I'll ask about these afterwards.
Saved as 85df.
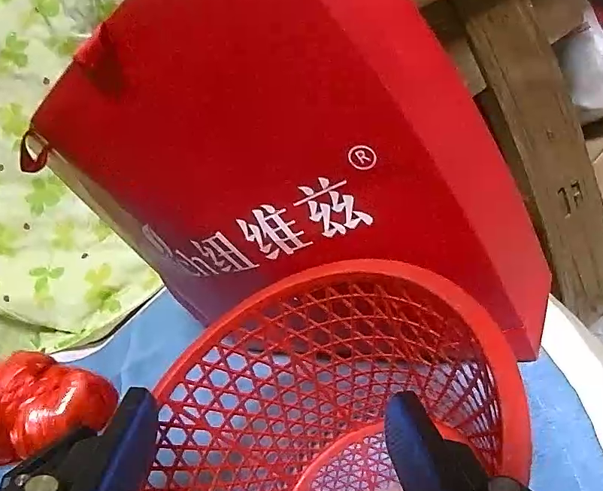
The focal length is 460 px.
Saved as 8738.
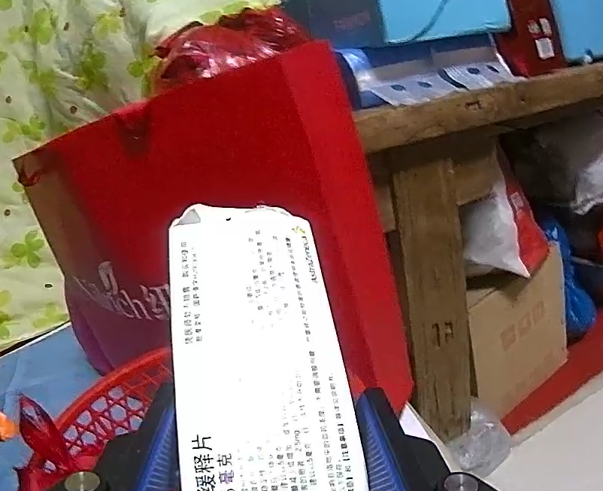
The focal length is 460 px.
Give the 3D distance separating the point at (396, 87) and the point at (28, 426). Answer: Around 0.522 meters.
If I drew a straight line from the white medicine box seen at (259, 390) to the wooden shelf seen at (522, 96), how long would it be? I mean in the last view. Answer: Around 0.625 meters.
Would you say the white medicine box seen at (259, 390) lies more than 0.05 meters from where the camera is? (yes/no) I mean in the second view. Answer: Yes.
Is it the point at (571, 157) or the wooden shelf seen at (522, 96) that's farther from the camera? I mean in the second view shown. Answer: The point at (571, 157).
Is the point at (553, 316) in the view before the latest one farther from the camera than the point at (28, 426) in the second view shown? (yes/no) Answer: Yes.
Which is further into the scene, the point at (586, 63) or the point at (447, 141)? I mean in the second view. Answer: The point at (586, 63).
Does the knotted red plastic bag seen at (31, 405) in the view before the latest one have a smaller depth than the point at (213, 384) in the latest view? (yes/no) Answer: No.
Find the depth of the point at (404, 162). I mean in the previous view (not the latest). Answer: Around 0.223 meters.
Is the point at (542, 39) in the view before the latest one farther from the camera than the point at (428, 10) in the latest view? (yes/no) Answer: No.
